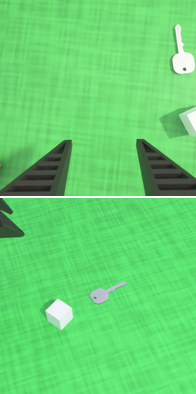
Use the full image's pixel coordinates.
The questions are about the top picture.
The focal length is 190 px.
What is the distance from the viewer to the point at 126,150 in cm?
20.6

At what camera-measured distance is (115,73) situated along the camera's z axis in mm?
213

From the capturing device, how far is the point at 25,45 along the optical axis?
0.738 ft

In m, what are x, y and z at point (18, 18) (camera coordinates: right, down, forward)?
(-0.095, -0.096, 0.228)

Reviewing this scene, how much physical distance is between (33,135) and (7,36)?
12.2 cm

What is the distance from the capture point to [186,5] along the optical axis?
213 mm

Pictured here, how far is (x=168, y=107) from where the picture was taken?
0.206 metres

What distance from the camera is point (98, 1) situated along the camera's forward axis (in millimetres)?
222

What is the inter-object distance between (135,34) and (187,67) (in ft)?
0.225

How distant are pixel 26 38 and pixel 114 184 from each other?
19.5 cm

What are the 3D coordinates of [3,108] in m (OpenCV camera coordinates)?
(-0.109, 0.013, 0.221)

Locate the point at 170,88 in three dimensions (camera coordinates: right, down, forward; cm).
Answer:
(8.1, -1.0, 20.7)

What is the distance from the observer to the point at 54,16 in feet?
0.738

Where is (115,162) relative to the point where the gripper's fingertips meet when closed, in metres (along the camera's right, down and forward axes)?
(0.016, 0.045, 0.095)

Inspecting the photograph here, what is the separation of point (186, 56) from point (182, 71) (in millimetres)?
17

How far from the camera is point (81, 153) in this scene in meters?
0.210

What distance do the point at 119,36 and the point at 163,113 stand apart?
3.99 inches

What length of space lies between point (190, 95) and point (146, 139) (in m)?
0.068

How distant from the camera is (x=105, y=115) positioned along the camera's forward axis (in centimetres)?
21.1
